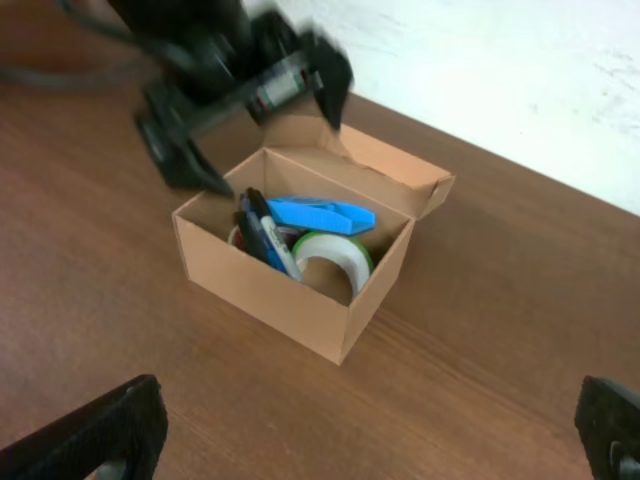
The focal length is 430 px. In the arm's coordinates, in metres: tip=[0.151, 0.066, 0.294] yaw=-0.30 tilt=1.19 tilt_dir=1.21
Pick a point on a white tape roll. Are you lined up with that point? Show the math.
White tape roll: at (339, 248)
Spot straight below the gripper: below the image
Gap right in the image ≈ -0.001 m
Gap up in the image ≈ 0.267 m
Image right, in the arm's axes = (cos(yaw), sin(yaw)) = (cos(-0.30), sin(-0.30)) = (0.955, -0.296)
Image up, in the arm's axes = (-sin(yaw), cos(yaw)) = (0.296, 0.955)
Move = gap right × image right + gap up × image up = -0.001 × (0.955, -0.296) + 0.267 × (0.296, 0.955) = (0.078, 0.255) m
Goal = tip + move = (0.151, 0.066) + (0.078, 0.255) = (0.229, 0.321) m
Distance to move = √(0.078² + 0.255²) = 0.267 m
Lined up (within 0.02 m)? 0.267 ≥ 0.02, so no
